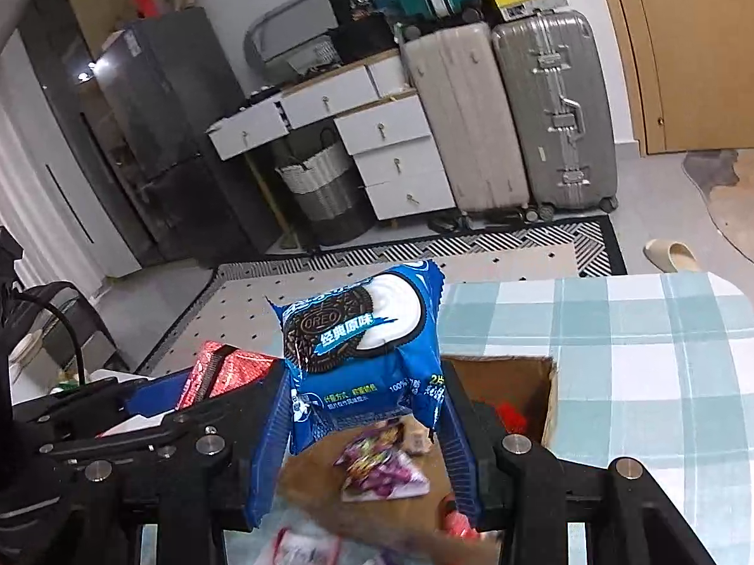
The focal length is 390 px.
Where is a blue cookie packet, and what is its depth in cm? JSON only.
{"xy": [362, 342], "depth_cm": 11.0}
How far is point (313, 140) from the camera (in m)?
1.927
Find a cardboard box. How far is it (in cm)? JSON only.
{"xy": [405, 526], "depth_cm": 24.8}
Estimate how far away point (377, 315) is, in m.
0.113
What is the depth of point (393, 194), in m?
1.828
